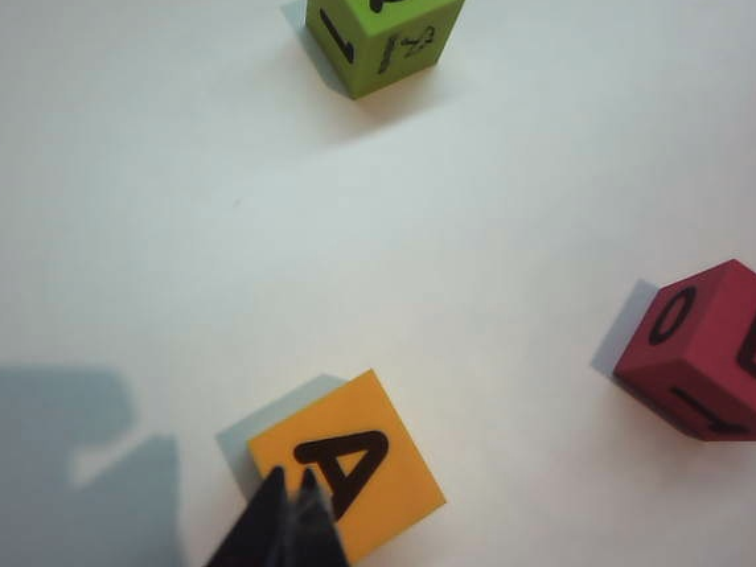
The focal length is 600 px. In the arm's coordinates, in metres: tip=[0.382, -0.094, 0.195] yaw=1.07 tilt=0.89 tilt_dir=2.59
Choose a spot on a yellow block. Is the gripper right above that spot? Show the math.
Yellow block: pixel (348, 435)
Spot straight below the gripper: (297, 494)
Offset right in the picture: about 0.016 m
Offset up in the picture: about 0.018 m
Picture right, in the arm's axes = (cos(yaw), sin(yaw)) = (cos(1.07), sin(1.07)) = (0.480, 0.877)
Picture up, in the arm's axes = (-sin(yaw), cos(yaw)) = (-0.877, 0.480)
Move = offset right * picture right + offset up * picture up = 0.016 * (0.480, 0.877) + 0.018 * (-0.877, 0.480) = (-0.008, 0.023) m
Goal = tip + move = (0.382, -0.094) + (-0.008, 0.023) = (0.374, -0.071) m
Length of the move = sqrt((-0.008)^2 + 0.023^2) = 0.024 m
Lined up (within 0.02 m)? 0.024 >= 0.02, so no
